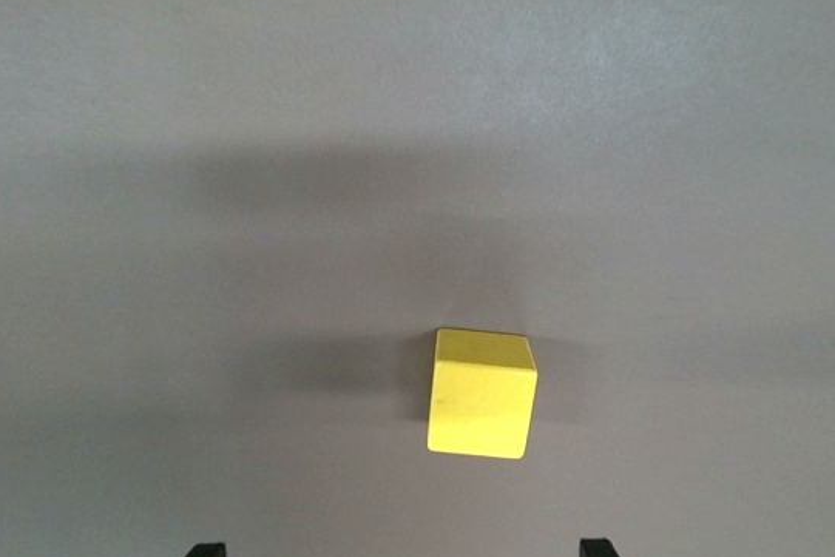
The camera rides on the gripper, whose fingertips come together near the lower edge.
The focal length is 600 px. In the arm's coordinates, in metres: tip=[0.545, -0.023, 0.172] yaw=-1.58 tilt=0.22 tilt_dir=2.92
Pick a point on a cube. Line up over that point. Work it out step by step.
Cube: at (482, 392)
Where the gripper would land: (430, 375)
Gap right in the image: about 0.024 m
Gap up in the image: about -0.009 m
Image right, in the arm's axes = (cos(yaw), sin(yaw)) = (cos(-1.58), sin(-1.58)) = (-0.009, -1.000)
Image up, in the arm's axes = (-sin(yaw), cos(yaw)) = (1.000, -0.009)
Move = gap right * image right + gap up * image up = 0.024 * (-0.009, -1.000) + (-0.009) * (1.000, -0.009) = (-0.009, -0.024) m
Goal = tip + move = (0.545, -0.023) + (-0.009, -0.024) = (0.536, -0.047) m
Length of the move = sqrt((-0.009)^2 + (-0.024)^2) = 0.026 m
Already lined up (within 0.02 m)? 0.026 >= 0.02, so no
